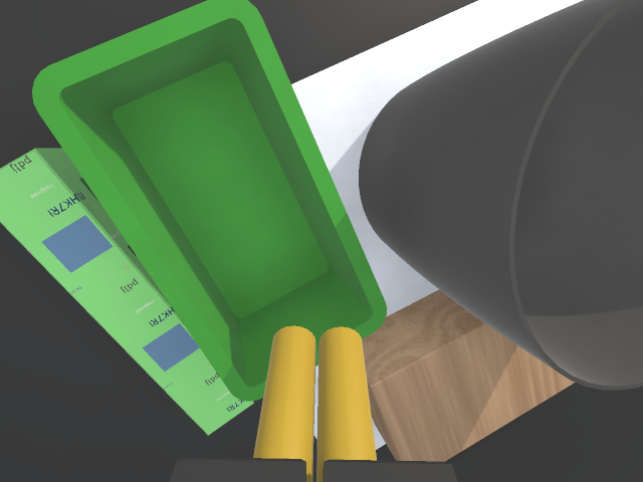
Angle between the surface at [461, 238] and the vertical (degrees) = 1
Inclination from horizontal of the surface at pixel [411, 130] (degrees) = 86
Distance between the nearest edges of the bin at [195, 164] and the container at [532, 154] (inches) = 1
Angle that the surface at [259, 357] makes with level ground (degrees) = 90
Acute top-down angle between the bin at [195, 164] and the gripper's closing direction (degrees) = 64
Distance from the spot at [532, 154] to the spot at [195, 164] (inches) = 9
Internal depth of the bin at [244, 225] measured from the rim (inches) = 3
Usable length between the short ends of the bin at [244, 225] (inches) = 5
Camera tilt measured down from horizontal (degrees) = 68
